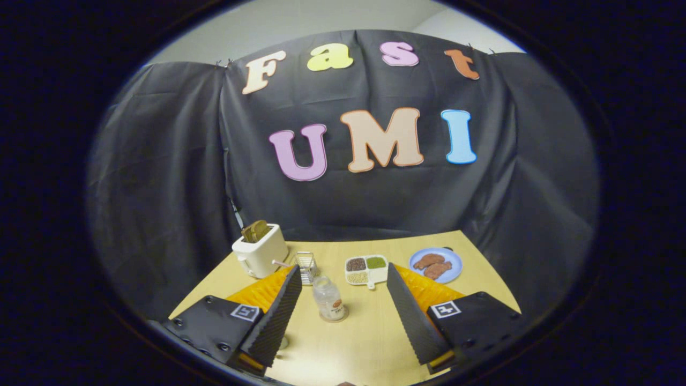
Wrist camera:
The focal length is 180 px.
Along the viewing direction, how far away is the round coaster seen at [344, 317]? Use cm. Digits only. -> 37
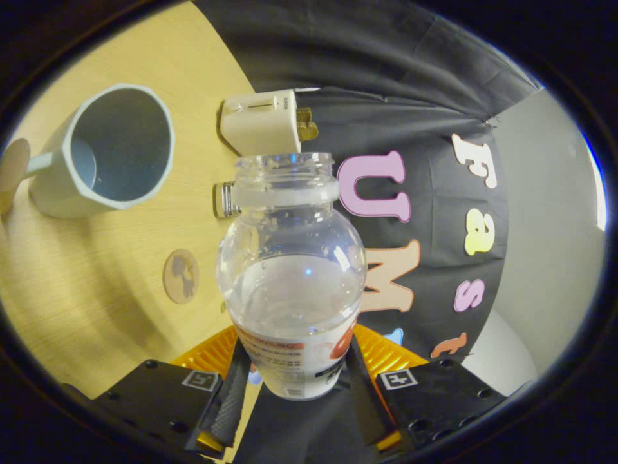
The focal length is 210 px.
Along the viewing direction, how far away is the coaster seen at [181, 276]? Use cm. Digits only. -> 23
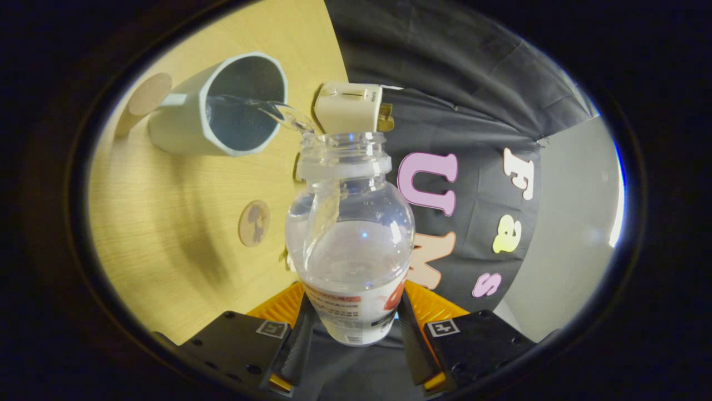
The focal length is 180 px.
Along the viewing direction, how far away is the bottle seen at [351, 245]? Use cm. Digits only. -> 8
